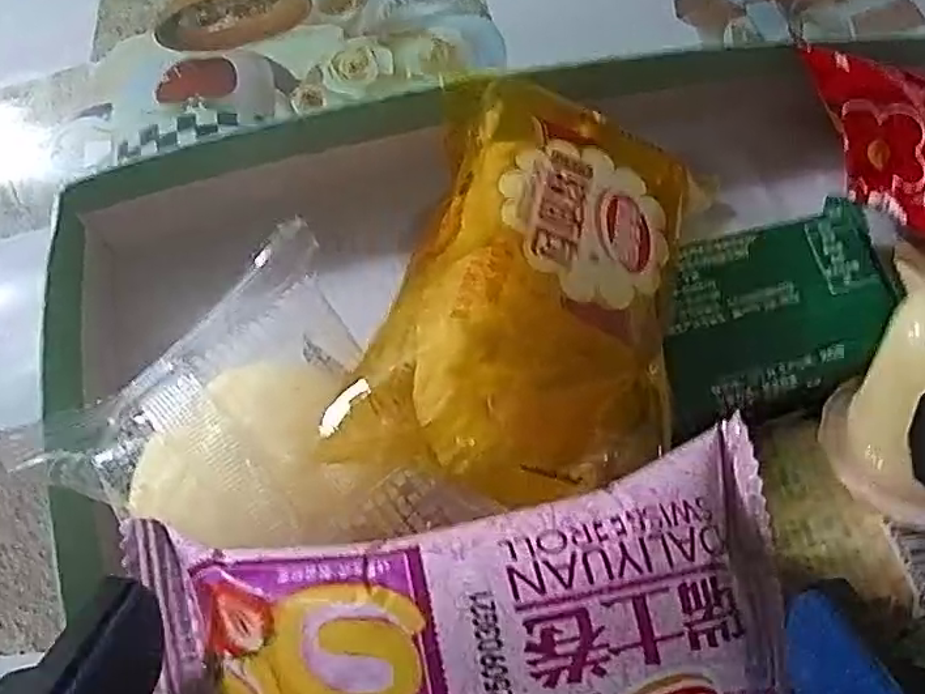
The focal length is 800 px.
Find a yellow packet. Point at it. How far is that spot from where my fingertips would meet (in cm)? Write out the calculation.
Where the fingertips would meet: at (468, 572), depth ≈ 13.1 cm
Yellow packet: at (512, 365), depth ≈ 13.2 cm
Forward = object depth - fingertip depth = 13.2 - 13.1 = 0.1 cm
Right of the fingertips ≈ 0.7 cm
Down from the fingertips ≈ -3.4 cm
Total distance = sqrt(forward^2 + right^2 + down^2) = sqrt(0.1^2 + 0.7^2 + (-3.4)^2) = 3.5 cm
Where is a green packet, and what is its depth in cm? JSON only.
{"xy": [781, 311], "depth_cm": 17.5}
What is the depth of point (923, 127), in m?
0.180
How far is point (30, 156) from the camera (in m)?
0.220
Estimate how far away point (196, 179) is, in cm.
19.4
